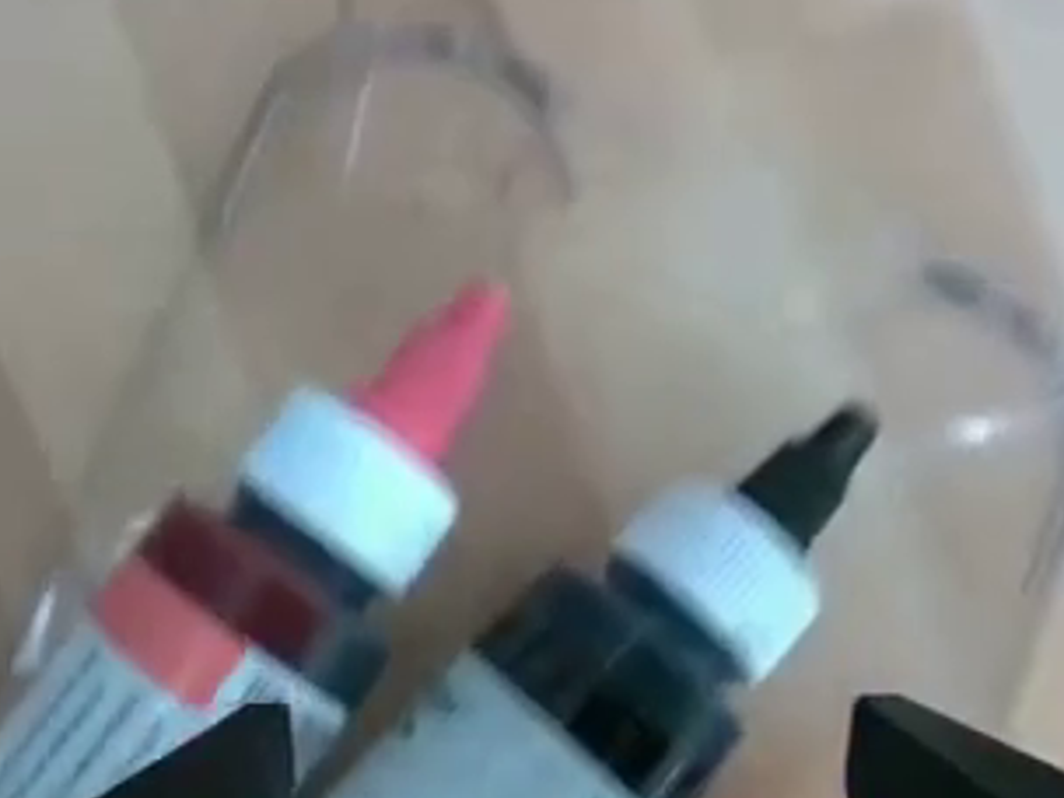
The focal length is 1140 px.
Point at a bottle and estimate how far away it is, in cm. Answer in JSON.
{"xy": [229, 610], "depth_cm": 13.1}
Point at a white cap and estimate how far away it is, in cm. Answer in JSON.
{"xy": [351, 488], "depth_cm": 13.6}
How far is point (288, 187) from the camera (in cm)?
17.1
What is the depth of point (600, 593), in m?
0.144
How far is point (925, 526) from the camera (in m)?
0.184
